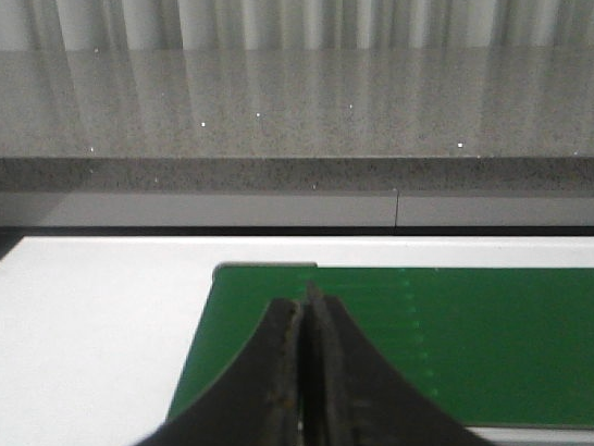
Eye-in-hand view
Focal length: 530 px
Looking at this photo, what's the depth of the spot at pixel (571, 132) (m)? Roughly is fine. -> Estimated at 0.59 m.
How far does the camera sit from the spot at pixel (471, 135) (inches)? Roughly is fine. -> The depth is 23 in.
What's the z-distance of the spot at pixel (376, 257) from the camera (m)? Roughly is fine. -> Its depth is about 0.55 m.
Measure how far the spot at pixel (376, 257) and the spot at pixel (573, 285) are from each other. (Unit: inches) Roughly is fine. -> Roughly 8 in in a straight line.
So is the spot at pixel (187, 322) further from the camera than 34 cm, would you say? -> yes
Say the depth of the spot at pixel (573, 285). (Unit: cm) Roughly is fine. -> Close to 38 cm.
